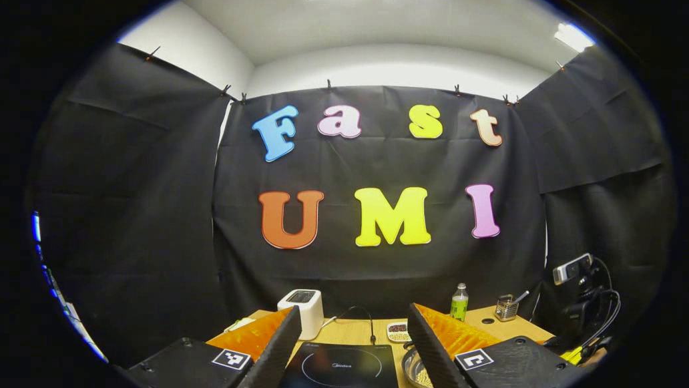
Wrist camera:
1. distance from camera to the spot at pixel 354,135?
It's 106.3 centimeters away.
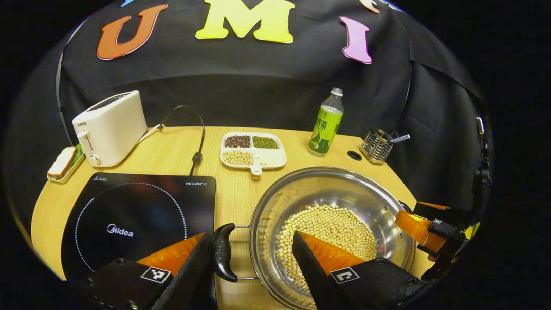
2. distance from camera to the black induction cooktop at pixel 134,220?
It's 13.5 centimeters away.
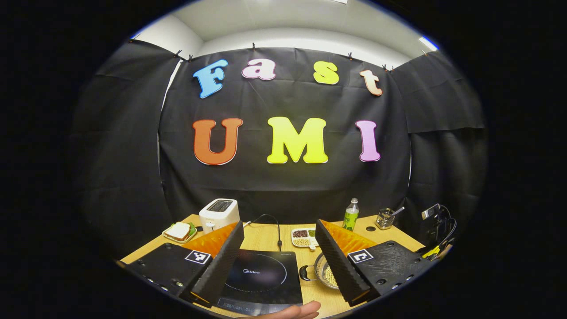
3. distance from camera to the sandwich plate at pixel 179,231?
It's 41.0 centimeters away.
